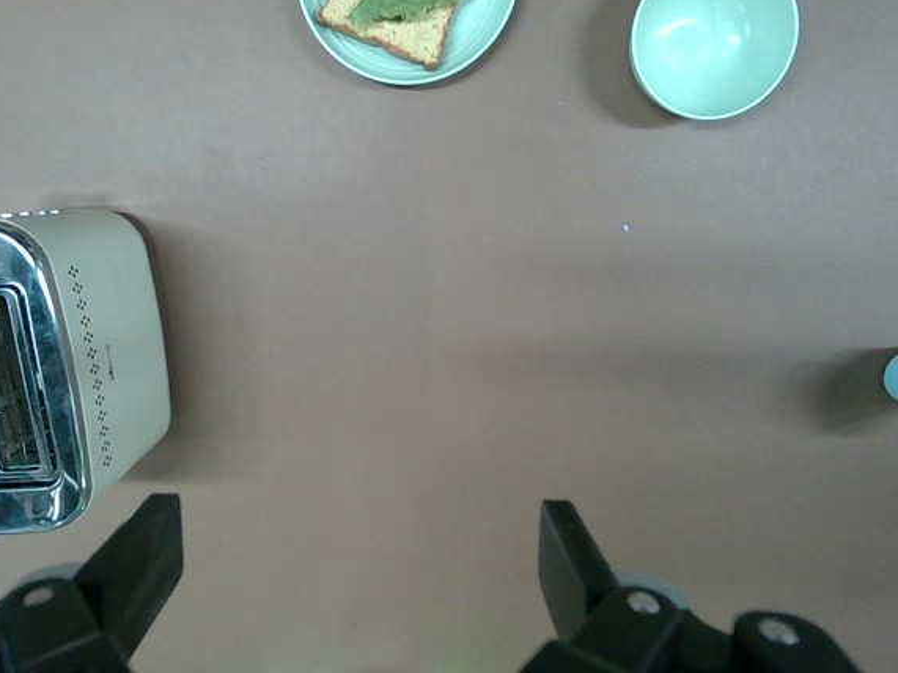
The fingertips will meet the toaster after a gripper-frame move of 24.9 centimetres left, 4.2 centimetres up and 28.0 centimetres forward.
